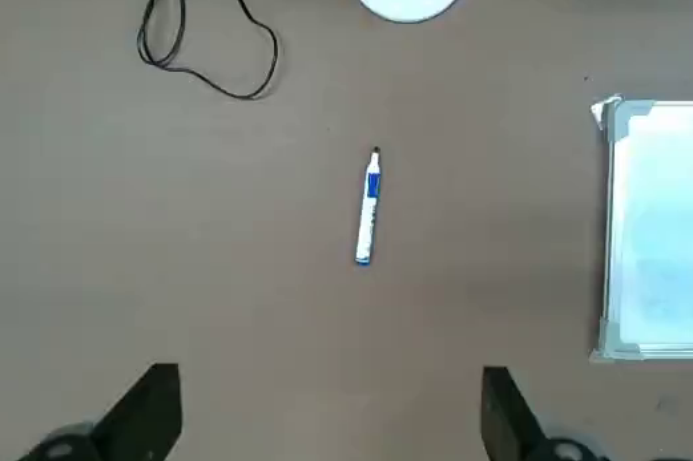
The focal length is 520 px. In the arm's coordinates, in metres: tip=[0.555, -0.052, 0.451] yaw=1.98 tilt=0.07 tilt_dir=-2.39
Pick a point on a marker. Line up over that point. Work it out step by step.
Marker: pixel (373, 173)
Going straight down, the gripper lands at: (369, 226)
Error right in the picture ~ 0.004 m
Error up in the picture ~ 0.060 m
Picture right, in the arm's axes = (cos(yaw), sin(yaw)) = (cos(1.98), sin(1.98)) = (-0.398, 0.917)
Picture up, in the arm's axes = (-sin(yaw), cos(yaw)) = (-0.917, -0.398)
Move = error right * picture right + error up * picture up = 0.004 * (-0.398, 0.917) + 0.060 * (-0.917, -0.398) = (-0.057, -0.020) m
Target = tip + move = (0.555, -0.052) + (-0.057, -0.020) = (0.498, -0.072) m
Length of the move = sqrt((-0.057)**2 + (-0.020)**2) = 0.060 m
Already lined up (within 0.02 m)? 0.060 >= 0.02, so no
